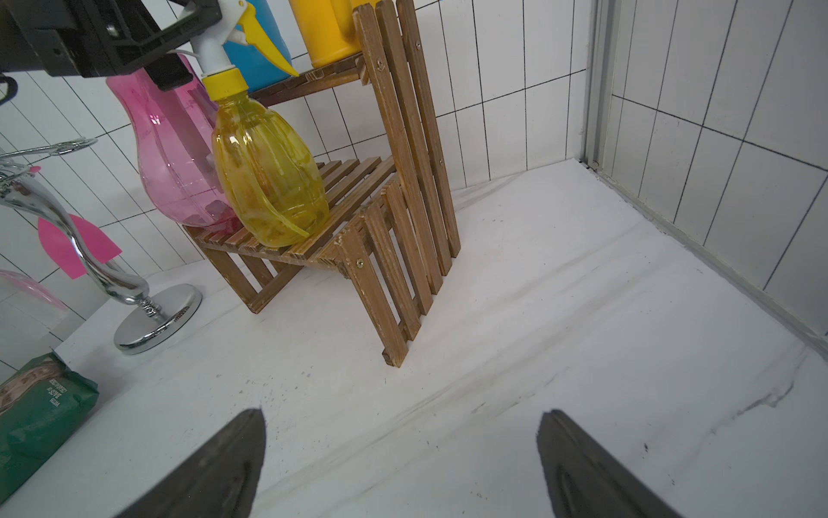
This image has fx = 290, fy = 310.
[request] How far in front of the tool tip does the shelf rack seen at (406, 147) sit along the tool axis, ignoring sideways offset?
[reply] 10.0 inches
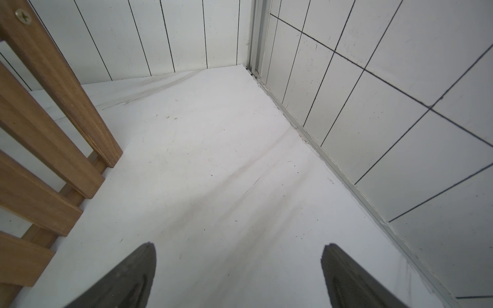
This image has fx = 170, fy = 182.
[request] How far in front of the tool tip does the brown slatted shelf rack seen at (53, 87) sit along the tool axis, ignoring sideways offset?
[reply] 3.1 inches
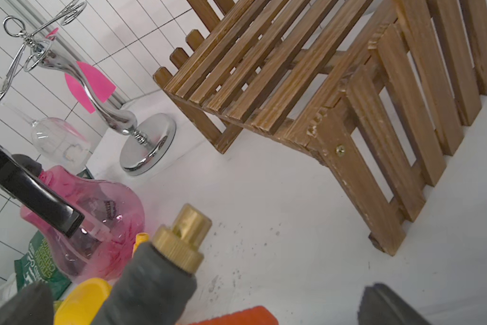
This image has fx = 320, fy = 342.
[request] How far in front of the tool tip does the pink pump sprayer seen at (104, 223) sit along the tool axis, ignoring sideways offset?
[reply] 11.8 inches
